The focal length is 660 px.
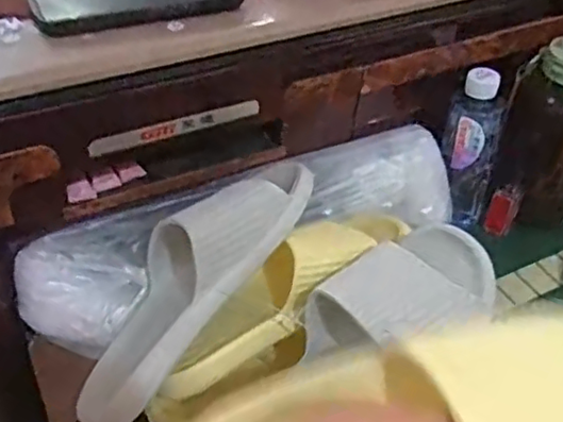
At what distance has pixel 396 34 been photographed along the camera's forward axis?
0.616 m

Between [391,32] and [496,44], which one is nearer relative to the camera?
[391,32]

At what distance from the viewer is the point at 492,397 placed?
1.009 feet

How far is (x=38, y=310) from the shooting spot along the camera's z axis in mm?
595

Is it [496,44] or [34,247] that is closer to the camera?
[34,247]

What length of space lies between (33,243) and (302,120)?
265 millimetres

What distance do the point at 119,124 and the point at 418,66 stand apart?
0.979ft

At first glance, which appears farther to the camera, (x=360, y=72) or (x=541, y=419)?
(x=360, y=72)

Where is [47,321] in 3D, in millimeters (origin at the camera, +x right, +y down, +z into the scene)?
(-213, 101, 599)

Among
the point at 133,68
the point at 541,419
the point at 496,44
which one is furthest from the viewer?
the point at 496,44

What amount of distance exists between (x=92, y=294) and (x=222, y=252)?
0.541 feet

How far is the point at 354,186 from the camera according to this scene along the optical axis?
65.1 cm

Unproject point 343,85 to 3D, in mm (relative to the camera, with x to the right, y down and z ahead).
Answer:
(57, -115, 620)

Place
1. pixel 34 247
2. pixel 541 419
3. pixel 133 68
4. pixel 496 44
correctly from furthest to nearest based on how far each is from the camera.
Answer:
pixel 496 44 > pixel 34 247 > pixel 133 68 > pixel 541 419

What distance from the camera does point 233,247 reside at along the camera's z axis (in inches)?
20.40

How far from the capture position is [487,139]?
2.305 feet

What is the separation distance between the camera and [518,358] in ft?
1.050

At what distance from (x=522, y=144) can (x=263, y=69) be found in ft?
1.059

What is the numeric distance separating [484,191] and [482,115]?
9.3cm

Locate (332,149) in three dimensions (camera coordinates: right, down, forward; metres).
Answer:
(0.050, -0.060, 0.659)

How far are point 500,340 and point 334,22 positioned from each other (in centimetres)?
35.0

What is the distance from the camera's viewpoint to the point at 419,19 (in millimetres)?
620

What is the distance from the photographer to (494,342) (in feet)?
1.076
